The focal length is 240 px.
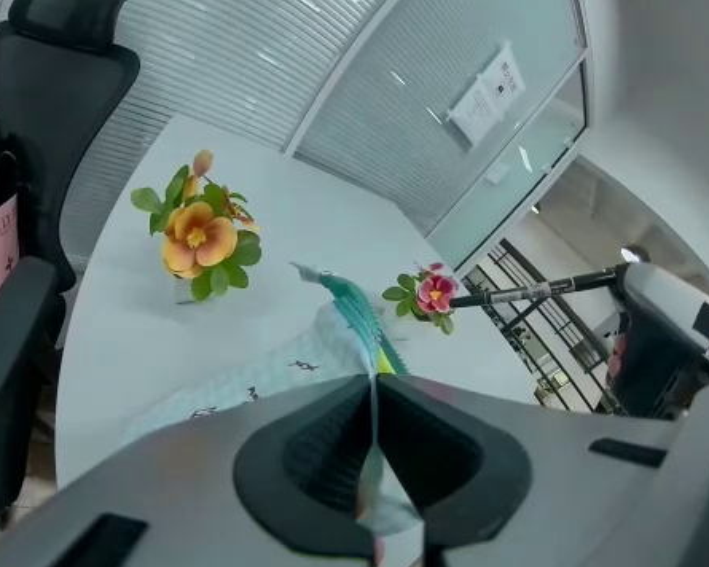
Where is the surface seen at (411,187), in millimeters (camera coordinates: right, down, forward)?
(296, -500, 1163)

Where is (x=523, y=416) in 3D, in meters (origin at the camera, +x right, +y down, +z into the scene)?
(0.052, 0.043, 0.061)

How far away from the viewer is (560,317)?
2211 millimetres

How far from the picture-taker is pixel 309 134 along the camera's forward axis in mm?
760

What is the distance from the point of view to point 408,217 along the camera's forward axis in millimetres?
1341

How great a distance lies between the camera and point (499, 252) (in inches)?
103.93

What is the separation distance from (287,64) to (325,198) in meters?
0.439

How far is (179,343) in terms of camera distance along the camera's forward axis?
0.696 ft

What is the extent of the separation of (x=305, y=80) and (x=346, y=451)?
88.6 centimetres

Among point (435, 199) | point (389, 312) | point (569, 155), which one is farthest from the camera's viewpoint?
point (569, 155)

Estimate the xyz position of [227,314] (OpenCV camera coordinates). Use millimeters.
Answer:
(-149, 38, 267)

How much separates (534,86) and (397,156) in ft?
3.155

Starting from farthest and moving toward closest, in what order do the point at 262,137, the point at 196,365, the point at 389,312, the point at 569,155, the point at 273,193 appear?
the point at 569,155, the point at 262,137, the point at 273,193, the point at 389,312, the point at 196,365

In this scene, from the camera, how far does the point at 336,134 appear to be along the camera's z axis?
798 millimetres

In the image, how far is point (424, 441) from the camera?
0.077 meters

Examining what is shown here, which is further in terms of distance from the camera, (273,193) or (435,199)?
(435,199)

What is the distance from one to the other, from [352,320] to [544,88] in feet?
5.797

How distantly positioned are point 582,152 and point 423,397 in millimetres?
2815

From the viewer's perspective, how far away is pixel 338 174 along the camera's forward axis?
0.939 metres

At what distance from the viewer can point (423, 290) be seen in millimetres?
343

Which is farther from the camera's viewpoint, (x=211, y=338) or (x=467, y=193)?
(x=467, y=193)

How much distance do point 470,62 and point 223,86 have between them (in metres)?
0.962

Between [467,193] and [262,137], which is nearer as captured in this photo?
[262,137]
